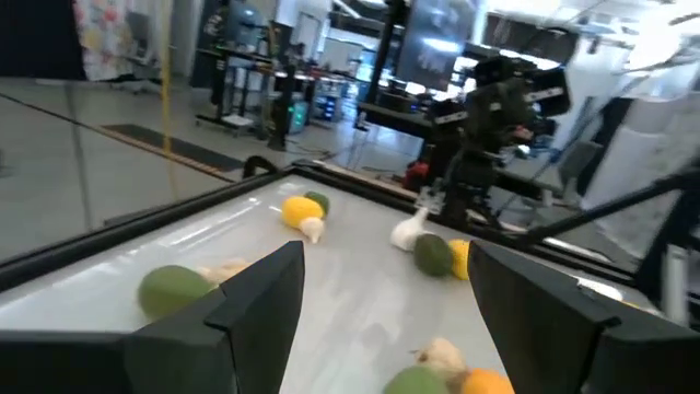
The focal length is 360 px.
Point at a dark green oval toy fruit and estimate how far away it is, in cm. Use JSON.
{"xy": [431, 250], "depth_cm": 50.6}
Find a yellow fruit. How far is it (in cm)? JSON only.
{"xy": [302, 208], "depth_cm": 53.8}
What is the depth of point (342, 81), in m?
4.917
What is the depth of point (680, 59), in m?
3.697
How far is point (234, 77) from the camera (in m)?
4.437
